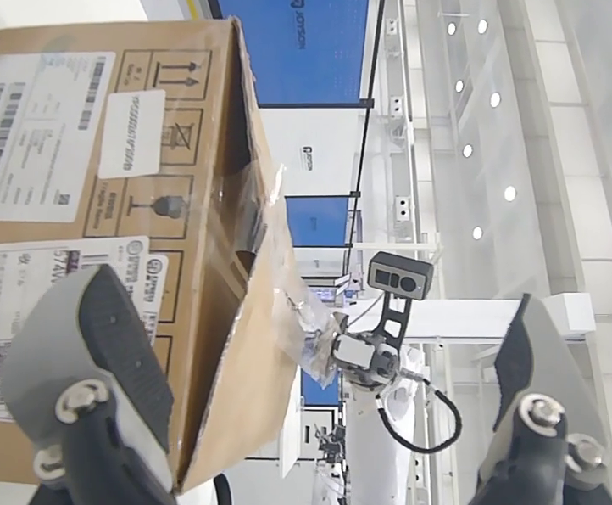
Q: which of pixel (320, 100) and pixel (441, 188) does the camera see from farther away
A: pixel (441, 188)
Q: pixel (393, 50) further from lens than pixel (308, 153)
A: yep
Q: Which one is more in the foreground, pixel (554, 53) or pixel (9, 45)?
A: pixel (9, 45)
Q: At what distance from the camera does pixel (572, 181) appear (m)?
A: 7.4 m
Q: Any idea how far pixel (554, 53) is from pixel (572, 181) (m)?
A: 2.7 m
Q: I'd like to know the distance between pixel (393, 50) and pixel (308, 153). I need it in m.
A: 6.3 m
